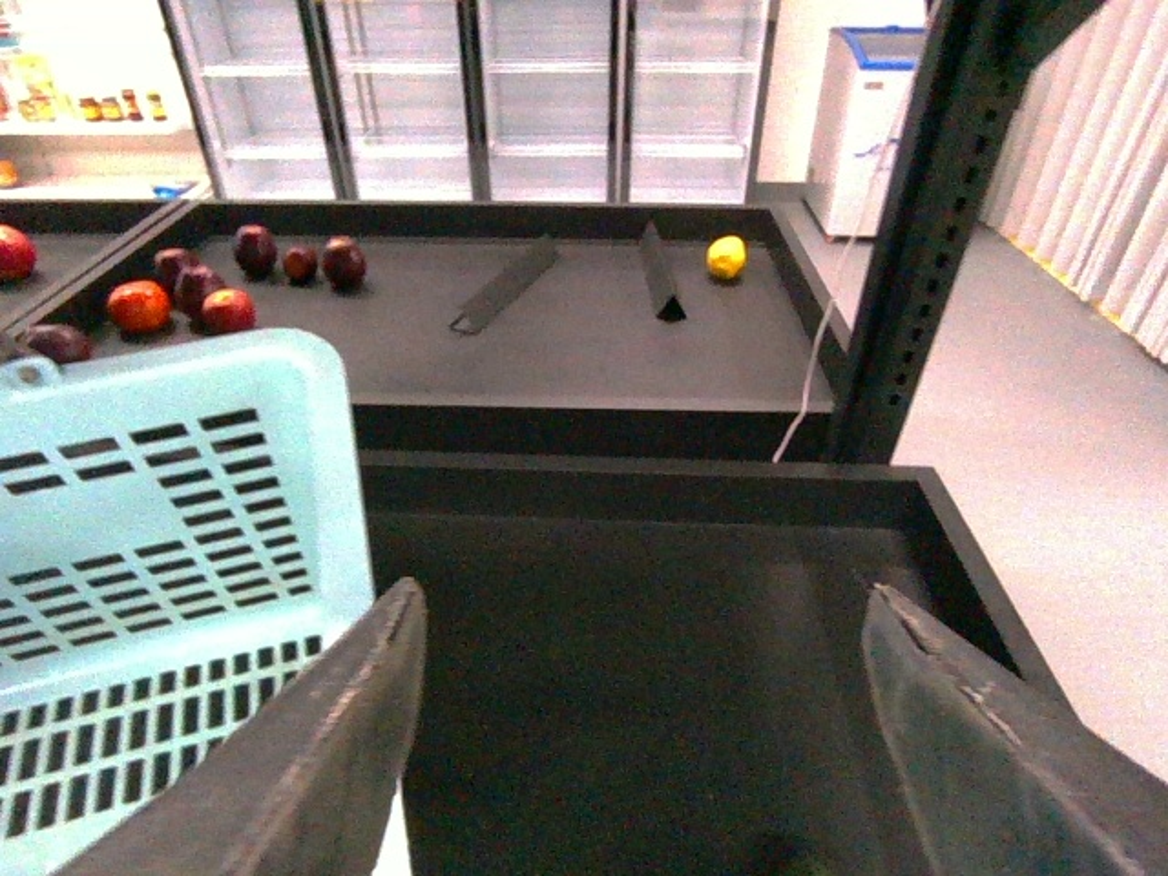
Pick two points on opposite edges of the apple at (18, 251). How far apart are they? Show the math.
True size ≈ 8.8 cm
Edges: (18, 230), (18, 280)
Apparent size = 280 - 230 = 50 px
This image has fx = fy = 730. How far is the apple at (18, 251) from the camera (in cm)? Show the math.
Distance = focal length · true size / apparent size = 730 · 8.8 / 50 = 128.5 cm
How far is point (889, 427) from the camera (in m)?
0.76
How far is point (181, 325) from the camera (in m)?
1.15
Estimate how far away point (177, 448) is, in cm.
32.8
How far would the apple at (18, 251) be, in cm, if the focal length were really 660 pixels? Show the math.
Distance = focal length · true size / apparent size = 660 · 8.8 / 50 = 116.2 cm
